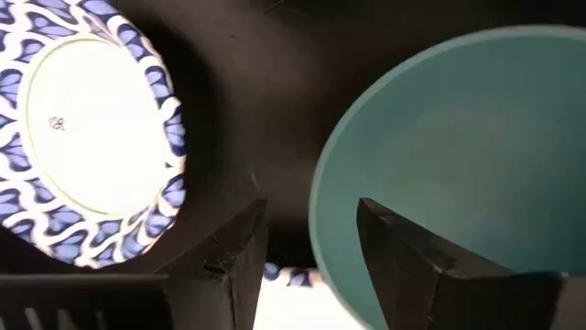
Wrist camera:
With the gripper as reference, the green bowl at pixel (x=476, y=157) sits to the right.
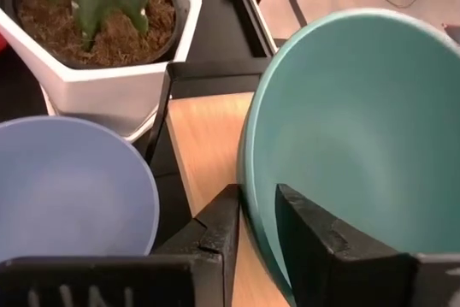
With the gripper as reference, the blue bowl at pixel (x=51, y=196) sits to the left.
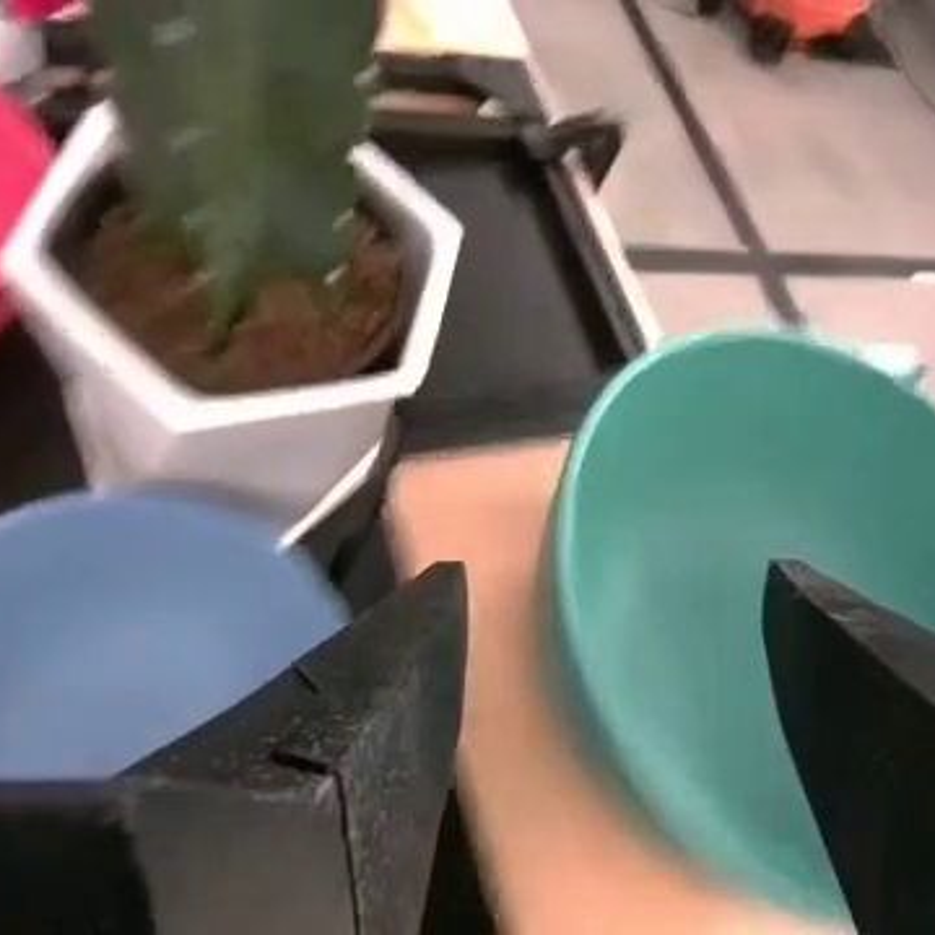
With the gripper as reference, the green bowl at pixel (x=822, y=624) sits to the right.
